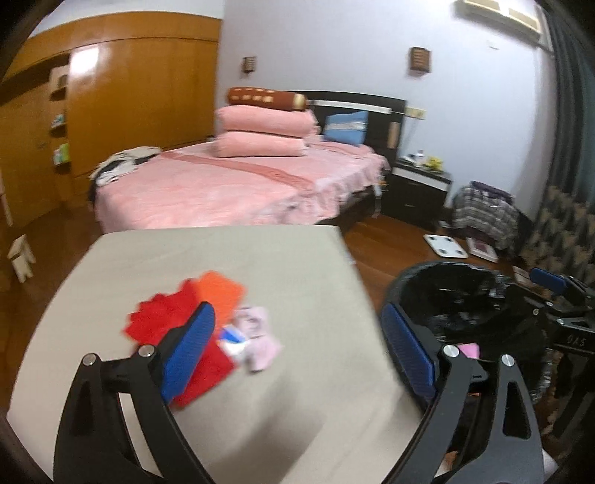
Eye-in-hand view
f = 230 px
Prompt: what depth is the spot at <374, 249> at
Use meters. Answer in JSON.
Response: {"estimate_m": 1.39}

Prompt: The spot at <193, 130> — depth (meters)? Answer in JSON.
Response: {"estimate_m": 2.92}

Prompt: Give an estimate of the distance between the spot at <193, 130> and the spot at <450, 133>. Use meters. Answer in JSON.
Response: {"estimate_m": 3.35}

